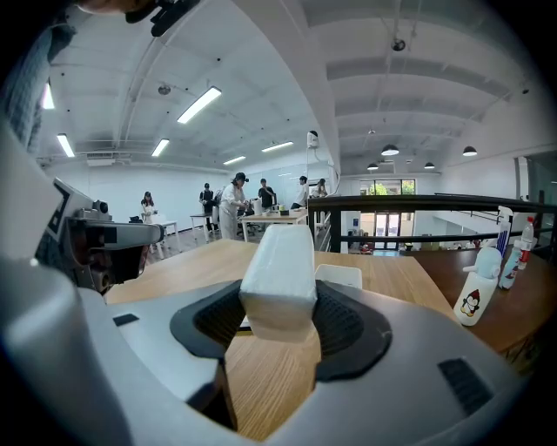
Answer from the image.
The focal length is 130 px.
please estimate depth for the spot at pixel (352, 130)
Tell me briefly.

Roughly 391cm.

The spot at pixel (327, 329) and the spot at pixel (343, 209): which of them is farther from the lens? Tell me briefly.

Looks like the spot at pixel (343, 209).

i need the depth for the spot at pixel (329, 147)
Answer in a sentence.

I'd say 281cm.

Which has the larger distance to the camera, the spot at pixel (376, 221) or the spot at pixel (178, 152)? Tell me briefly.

the spot at pixel (376, 221)

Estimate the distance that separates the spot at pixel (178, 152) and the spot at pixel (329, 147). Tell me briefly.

Best guess: 544cm.

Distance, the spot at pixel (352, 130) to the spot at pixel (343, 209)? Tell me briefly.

Straight line: 506cm.

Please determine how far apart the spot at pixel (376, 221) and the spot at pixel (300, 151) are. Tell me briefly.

Somewhere around 489cm.

